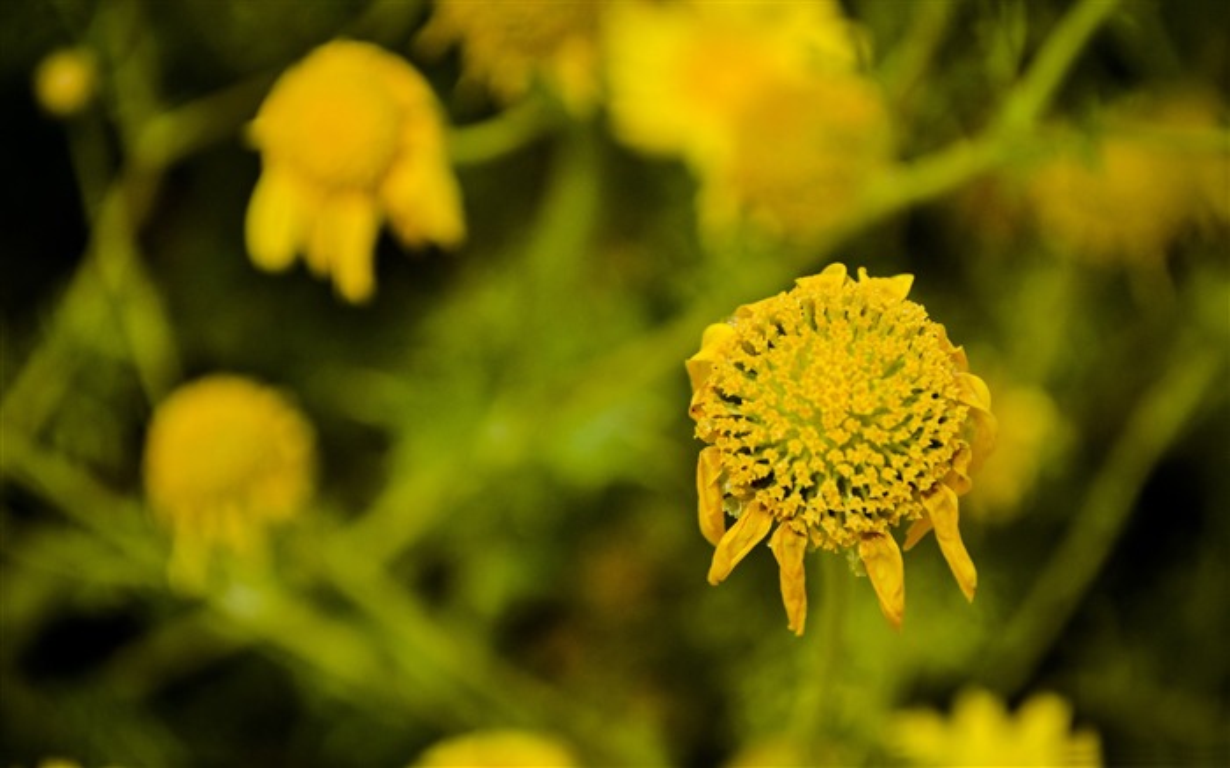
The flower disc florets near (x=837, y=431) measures 0.017 meters across.
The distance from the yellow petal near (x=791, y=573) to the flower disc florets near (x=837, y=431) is 0.009 meters.
